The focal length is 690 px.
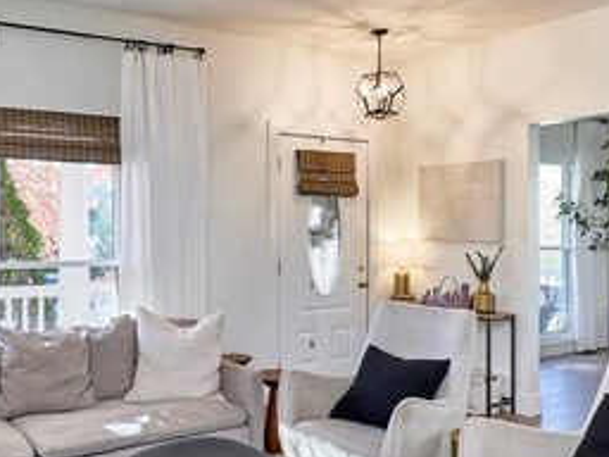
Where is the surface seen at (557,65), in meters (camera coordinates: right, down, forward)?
(1.63, -1.07, 4.80)

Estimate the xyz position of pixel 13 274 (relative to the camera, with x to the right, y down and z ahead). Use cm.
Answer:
(-176, 28, 396)

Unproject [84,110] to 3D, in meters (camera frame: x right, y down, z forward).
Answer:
(-1.39, -0.74, 4.19)

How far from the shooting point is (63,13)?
13.5 feet

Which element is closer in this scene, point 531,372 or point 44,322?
point 44,322

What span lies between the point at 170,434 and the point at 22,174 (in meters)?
1.87

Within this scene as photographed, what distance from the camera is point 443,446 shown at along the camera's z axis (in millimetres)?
3278

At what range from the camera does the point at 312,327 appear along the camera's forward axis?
5.25m

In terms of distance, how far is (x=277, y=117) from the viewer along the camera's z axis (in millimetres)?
5082

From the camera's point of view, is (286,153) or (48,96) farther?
(286,153)

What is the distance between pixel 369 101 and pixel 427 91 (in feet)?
2.39

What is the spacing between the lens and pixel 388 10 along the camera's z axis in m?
4.40

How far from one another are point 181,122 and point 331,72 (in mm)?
1426

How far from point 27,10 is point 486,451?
3432mm

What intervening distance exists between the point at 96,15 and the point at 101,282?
1698 millimetres

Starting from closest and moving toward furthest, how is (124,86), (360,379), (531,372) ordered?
(360,379) → (124,86) → (531,372)

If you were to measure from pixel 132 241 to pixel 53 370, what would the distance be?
1149 millimetres

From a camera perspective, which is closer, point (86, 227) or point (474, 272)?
point (86, 227)

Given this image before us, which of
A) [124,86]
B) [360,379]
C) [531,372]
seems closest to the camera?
[360,379]

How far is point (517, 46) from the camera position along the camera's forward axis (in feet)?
16.5

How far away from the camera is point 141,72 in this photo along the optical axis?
4.32 meters

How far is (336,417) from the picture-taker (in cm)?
351

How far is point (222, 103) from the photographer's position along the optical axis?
4.80 meters
